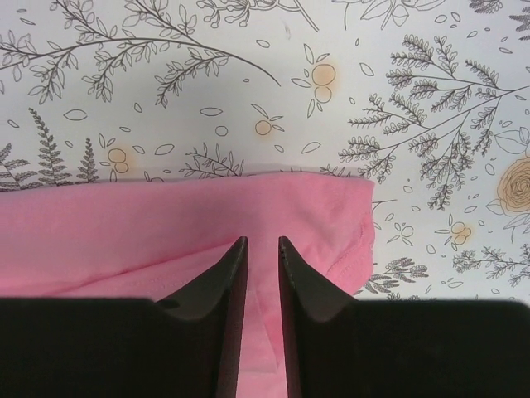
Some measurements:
### fingertips—the pink cloth located at [133, 238] distance?
approx. 6.7 centimeters

